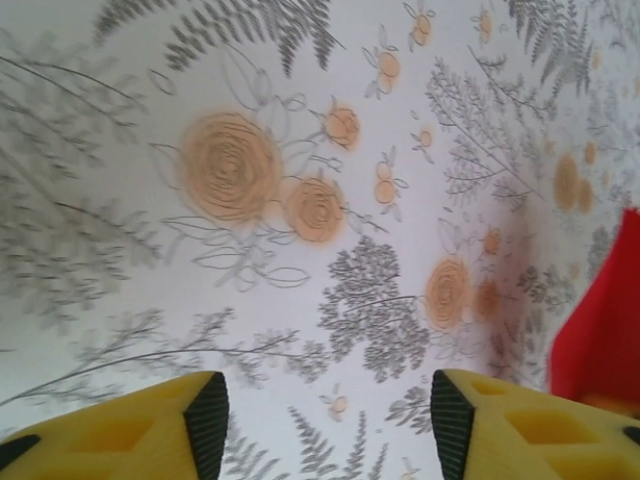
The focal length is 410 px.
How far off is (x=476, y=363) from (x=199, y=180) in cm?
20.8

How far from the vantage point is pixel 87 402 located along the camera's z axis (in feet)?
0.407

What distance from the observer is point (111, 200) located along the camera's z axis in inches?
4.93

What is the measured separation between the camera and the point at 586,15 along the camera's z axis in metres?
0.334

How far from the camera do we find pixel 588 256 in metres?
0.363

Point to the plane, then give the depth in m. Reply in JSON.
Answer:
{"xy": [610, 311], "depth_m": 0.220}

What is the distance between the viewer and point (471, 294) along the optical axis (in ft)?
0.818

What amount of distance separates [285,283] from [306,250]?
0.055ft

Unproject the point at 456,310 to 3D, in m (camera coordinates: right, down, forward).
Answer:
(0.081, 0.042, 0.240)

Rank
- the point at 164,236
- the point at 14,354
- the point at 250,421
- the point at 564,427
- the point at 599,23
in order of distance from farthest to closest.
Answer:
the point at 599,23 → the point at 250,421 → the point at 164,236 → the point at 14,354 → the point at 564,427

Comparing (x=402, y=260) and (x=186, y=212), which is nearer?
(x=186, y=212)

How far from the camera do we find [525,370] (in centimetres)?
29.8

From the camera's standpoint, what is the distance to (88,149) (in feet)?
0.396

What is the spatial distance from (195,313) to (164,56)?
0.087m

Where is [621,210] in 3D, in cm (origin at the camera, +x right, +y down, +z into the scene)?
(31.1, -3.0, 41.1)

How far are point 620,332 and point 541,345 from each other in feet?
0.342

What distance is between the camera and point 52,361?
0.386 feet

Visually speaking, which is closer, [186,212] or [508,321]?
[186,212]
